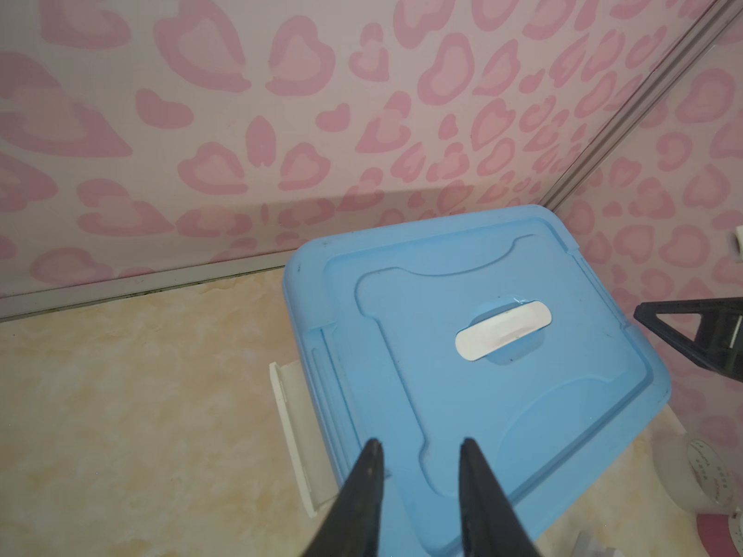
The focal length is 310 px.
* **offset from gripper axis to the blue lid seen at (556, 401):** 12 centimetres to the right, 11 centimetres down
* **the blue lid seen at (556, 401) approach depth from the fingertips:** 12 centimetres
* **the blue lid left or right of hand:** Right
